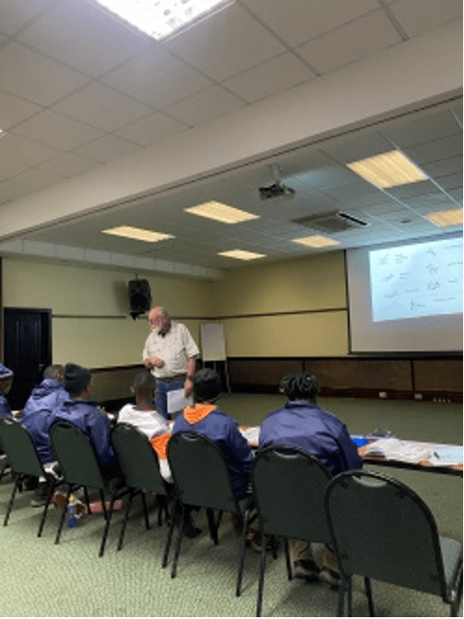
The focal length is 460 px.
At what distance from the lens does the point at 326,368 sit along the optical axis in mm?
9086

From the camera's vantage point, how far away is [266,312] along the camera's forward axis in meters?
9.96

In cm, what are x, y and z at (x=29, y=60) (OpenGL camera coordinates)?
(-117, 145, -265)

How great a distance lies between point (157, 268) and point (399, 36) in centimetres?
669

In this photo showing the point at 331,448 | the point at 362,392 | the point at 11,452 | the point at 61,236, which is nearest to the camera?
the point at 331,448

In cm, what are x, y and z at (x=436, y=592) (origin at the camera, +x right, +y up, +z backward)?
(71, -99, -160)

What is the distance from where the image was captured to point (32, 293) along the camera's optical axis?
738 centimetres

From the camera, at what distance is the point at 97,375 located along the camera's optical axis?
27.0 feet

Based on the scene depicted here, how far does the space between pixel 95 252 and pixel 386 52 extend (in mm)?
5942

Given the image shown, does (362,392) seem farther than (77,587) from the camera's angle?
Yes

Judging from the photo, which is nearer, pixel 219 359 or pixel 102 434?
pixel 102 434

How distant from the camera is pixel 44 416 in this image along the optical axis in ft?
11.1

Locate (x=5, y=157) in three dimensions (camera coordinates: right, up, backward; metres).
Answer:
(-1.97, 1.32, -3.97)

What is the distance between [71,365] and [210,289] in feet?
25.1

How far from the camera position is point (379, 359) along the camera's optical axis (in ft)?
27.8

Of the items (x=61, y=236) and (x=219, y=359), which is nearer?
(x=61, y=236)

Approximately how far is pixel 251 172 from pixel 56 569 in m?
3.50

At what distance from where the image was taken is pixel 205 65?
278 cm

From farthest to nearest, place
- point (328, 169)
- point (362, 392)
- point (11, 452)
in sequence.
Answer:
point (362, 392) → point (328, 169) → point (11, 452)

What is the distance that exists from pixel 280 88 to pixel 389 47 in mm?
729

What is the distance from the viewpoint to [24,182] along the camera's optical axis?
182 inches

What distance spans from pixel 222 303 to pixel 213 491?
8.41 meters

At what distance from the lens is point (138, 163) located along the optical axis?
4047 millimetres
